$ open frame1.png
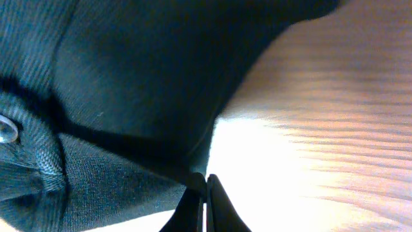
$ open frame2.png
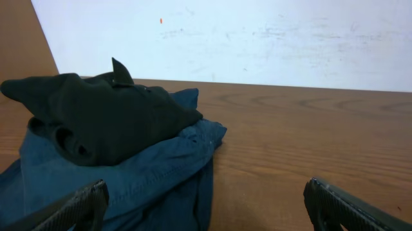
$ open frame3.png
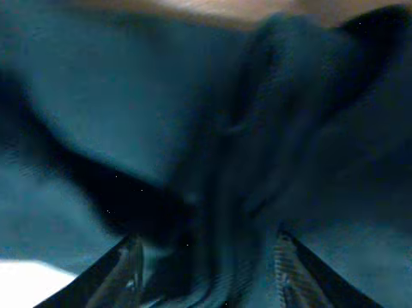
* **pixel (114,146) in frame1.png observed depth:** 13.6 centimetres.
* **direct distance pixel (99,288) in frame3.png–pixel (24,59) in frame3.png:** 10.0 centimetres.
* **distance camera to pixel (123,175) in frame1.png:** 13.9 centimetres.
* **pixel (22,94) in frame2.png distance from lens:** 24.1 centimetres.
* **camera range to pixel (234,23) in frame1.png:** 10.3 centimetres.
